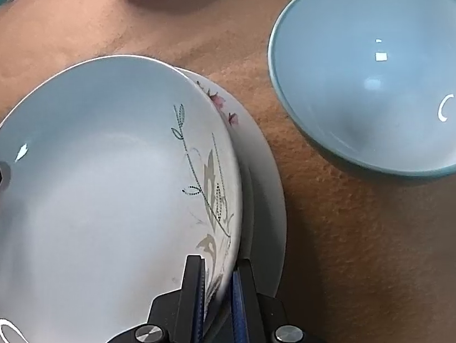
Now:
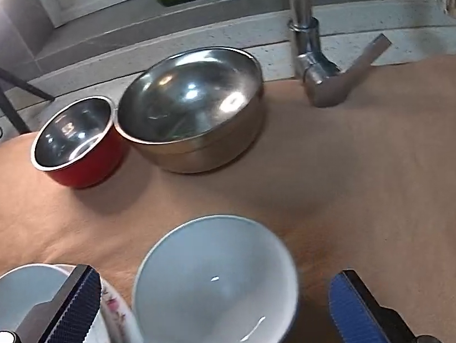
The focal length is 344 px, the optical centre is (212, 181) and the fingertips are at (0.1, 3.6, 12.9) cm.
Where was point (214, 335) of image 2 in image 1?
[386, 127]
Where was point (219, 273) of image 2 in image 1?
[385, 49]
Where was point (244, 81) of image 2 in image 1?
out of view
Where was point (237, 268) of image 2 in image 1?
[407, 44]
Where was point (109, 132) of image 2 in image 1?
out of view
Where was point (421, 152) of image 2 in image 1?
out of view
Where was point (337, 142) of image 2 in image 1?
out of view
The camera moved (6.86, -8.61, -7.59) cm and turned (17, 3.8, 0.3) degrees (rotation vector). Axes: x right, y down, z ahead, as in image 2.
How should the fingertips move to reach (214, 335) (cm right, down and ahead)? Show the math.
Match in image 1: (386, 127)
Lens distortion: large, but it has little effect on this depth
Without the rotation = (386, 127) rotated by (-17, -3.8, -0.3) degrees = (358, 229)
Disparity in x = 358 − 214 = 144 px
Pixels from centre = 358 − 212 = 146 px
Depth = (focal length × move right − pixels from centre × move ahead) ÷ disparity = (344 × 6.86 − 146 × (-7.59)) ÷ 144 = (2359.84 − (-1108.14)) ÷ 144 = 3467.98 ÷ 144 = 24.1 cm
Right of the camera ≈ 0.2 cm
Down from the camera ≈ 11.6 cm
Offset = (right, down, depth) − fingertips = (0.2, 11.6, 24.1) − (0.1, 3.6, 12.9) = (0.1, 8.0, 11.2) cm
Between the fingers? no
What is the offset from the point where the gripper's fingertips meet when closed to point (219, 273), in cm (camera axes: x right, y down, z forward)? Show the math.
Match in image 1: (385, 49)
Lens distortion: too large to triangulate
Depth ≈ 24.7 cm
Right of the camera ≈ 0.6 cm
Down from the camera ≈ 6.8 cm
Offset = (right, down, depth) − fingertips = (0.6, 6.8, 24.7) − (0.1, 3.6, 12.9) = (0.5, 3.2, 11.8) cm
Between the fingers? no
